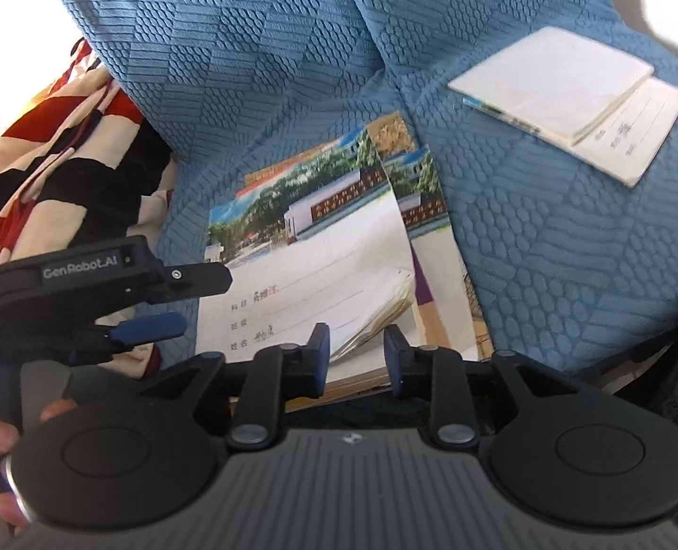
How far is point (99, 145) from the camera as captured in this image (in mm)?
401

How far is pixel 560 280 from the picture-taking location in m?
0.22

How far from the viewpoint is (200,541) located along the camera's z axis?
3.5cm

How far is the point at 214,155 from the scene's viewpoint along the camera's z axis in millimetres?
469

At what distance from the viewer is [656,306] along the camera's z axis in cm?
16.8

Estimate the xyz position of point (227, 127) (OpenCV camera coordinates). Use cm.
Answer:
(-15.6, -20.2, 44.2)

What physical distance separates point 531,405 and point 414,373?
35 mm

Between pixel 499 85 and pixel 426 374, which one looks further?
pixel 499 85

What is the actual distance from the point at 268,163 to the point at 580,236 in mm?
388

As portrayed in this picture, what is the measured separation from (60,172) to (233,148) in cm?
26.0

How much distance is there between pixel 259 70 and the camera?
0.38 metres

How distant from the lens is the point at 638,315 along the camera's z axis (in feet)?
0.57

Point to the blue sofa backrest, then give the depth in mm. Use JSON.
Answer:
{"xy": [254, 26], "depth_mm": 334}

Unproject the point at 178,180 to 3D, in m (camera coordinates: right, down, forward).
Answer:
(-0.248, -0.141, 0.490)

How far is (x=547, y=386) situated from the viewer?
0.236 ft

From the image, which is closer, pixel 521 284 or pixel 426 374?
pixel 426 374

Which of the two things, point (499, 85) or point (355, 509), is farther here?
point (499, 85)

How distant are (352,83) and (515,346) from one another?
1.151 feet
